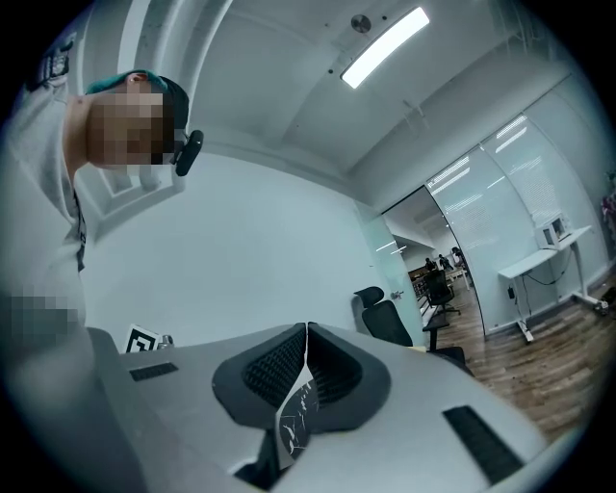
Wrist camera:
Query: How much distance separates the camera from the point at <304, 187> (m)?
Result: 1.540m
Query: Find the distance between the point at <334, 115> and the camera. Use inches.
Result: 63.1in
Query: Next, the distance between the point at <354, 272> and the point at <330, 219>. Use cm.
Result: 61.2cm
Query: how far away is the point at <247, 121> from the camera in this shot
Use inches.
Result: 56.9in
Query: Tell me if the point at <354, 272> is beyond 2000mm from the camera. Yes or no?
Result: no
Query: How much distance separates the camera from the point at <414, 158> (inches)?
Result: 71.9in
